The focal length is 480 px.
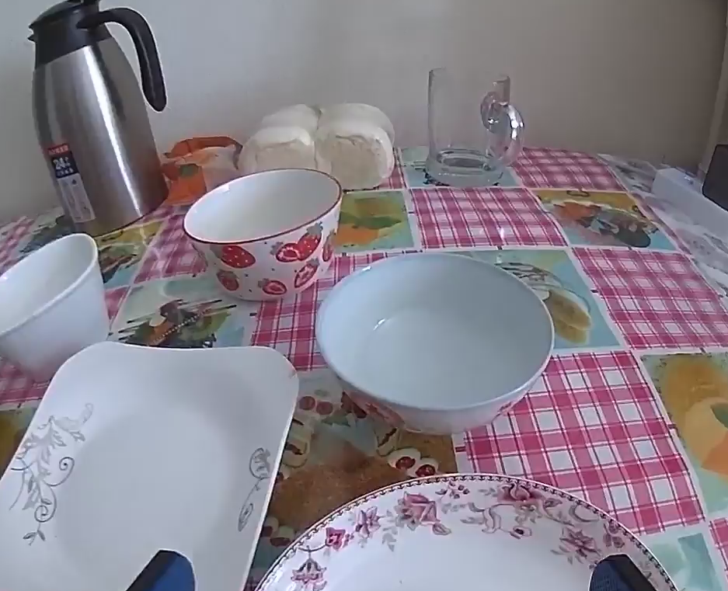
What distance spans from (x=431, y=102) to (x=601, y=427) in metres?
0.359

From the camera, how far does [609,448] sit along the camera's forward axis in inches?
8.68

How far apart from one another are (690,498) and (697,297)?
20.0 cm

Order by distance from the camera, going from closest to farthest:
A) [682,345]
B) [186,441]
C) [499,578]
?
[499,578]
[186,441]
[682,345]

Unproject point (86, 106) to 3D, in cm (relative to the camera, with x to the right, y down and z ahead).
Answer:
(-28.2, -21.6, 41.1)

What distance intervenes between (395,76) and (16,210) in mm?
596

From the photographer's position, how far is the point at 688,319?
0.991 feet

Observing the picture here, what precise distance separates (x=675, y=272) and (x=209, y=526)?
397mm

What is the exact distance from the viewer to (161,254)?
0.419 m

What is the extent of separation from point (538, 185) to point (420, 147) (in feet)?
0.548

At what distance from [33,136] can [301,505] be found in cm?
67.9

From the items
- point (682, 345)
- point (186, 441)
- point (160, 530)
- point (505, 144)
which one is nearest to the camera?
point (160, 530)

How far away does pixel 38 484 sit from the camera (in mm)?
212

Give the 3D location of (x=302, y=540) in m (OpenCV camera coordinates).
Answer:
(-0.025, 0.092, 0.165)

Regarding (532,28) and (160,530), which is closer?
(160,530)

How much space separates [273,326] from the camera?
1.049ft

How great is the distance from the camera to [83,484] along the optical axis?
22.0 centimetres

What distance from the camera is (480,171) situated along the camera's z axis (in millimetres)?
474

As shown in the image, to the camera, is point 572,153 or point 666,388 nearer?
point 666,388

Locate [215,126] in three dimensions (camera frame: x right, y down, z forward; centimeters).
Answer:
(-19.4, -23.4, 59.2)

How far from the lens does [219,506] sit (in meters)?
0.205

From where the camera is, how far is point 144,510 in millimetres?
205
